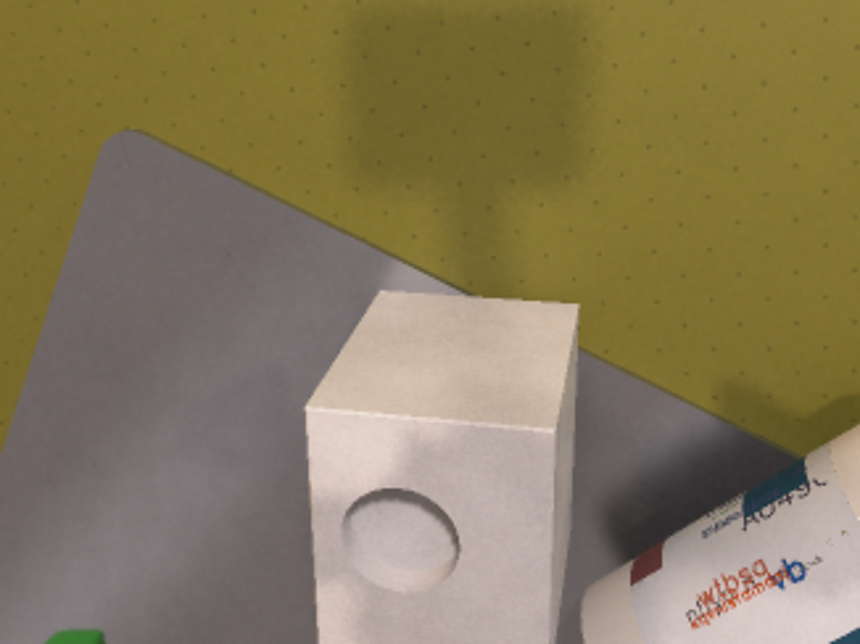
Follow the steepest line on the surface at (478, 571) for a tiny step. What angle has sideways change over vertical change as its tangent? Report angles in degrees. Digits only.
90
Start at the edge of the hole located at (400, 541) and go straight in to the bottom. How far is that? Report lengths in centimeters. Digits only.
0.7
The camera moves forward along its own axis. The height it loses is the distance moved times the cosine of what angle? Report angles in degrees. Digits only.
27
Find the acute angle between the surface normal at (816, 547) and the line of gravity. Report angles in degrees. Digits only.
51
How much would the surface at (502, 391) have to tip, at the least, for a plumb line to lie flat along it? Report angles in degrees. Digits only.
0
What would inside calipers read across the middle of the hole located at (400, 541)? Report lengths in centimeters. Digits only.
2.5
